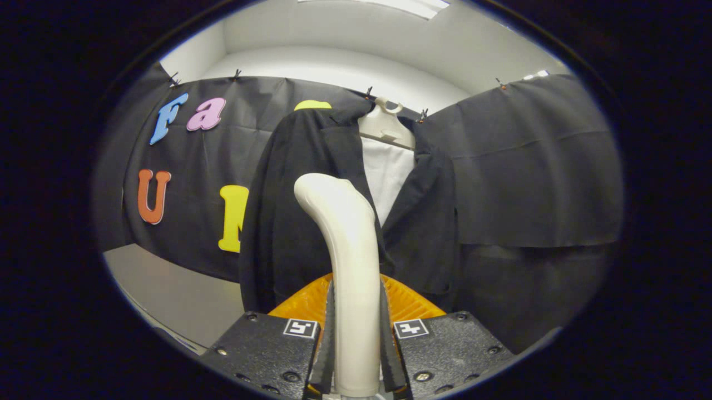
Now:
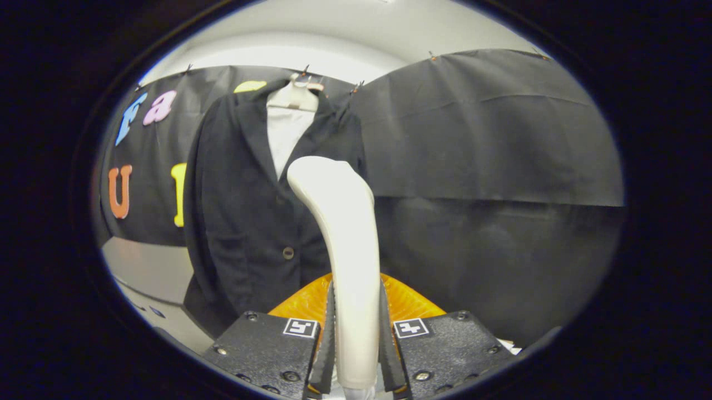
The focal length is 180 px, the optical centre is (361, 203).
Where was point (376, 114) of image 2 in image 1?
[451, 151]
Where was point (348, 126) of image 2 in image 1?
[445, 171]
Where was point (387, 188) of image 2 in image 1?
[467, 235]
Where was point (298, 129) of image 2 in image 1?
[399, 171]
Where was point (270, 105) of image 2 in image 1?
[362, 134]
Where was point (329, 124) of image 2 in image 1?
[432, 168]
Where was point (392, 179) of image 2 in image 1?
[471, 226]
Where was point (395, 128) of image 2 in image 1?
[474, 168]
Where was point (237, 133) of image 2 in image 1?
[324, 166]
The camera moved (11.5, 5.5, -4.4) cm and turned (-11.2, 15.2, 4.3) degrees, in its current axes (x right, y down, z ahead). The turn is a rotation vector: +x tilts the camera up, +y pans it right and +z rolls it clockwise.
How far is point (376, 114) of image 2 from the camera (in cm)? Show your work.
In image 1: (451, 151)
Lens distortion: too large to triangulate
Depth ~ 75.1 cm
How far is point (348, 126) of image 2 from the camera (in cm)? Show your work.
In image 1: (445, 171)
Lens distortion: too large to triangulate
Depth ~ 41.1 cm
